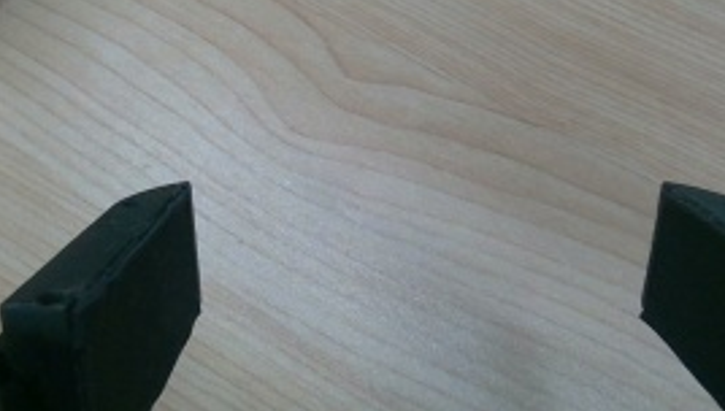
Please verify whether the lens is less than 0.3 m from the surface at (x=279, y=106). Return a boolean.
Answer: true
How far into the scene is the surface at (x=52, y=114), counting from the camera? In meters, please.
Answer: I'd estimate 0.176 m.
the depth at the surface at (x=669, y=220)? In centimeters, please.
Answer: 8.9 cm.
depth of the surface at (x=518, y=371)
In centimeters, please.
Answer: Close to 14.5 cm.
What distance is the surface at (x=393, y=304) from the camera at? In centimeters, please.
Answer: Around 15.2 cm.
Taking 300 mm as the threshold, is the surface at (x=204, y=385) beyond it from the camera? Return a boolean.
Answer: false
